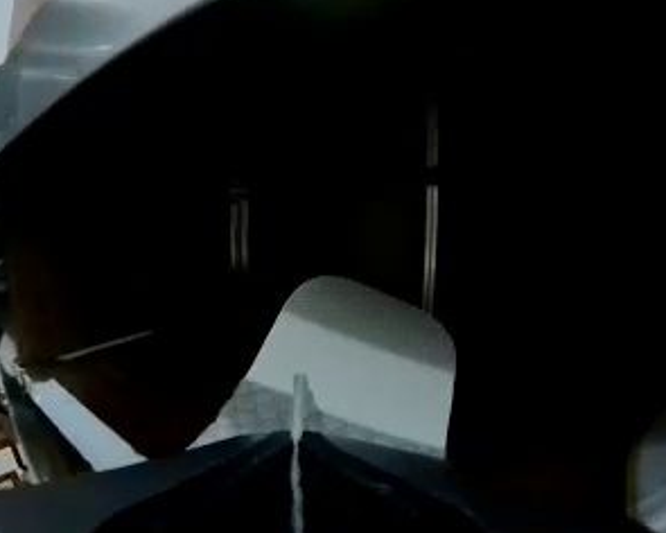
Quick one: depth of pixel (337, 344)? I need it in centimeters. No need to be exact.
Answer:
19 cm
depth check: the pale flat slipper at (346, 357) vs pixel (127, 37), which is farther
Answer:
the pale flat slipper at (346, 357)
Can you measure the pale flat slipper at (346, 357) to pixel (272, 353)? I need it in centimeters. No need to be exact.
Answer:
4 cm
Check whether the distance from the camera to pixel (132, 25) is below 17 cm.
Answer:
yep
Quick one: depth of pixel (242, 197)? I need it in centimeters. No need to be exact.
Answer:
63 cm
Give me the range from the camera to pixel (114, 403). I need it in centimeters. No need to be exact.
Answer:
27 cm
